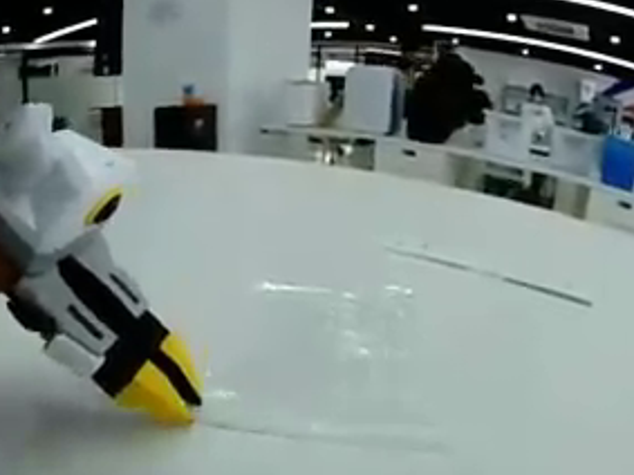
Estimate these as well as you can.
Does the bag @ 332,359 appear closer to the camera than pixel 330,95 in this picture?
yes
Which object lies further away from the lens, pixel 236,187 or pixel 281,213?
pixel 236,187
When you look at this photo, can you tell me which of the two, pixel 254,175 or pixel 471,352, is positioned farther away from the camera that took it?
pixel 254,175
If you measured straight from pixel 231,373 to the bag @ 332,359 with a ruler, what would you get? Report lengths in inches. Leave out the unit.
3
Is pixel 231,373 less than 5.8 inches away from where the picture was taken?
no
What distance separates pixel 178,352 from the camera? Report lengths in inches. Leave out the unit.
11
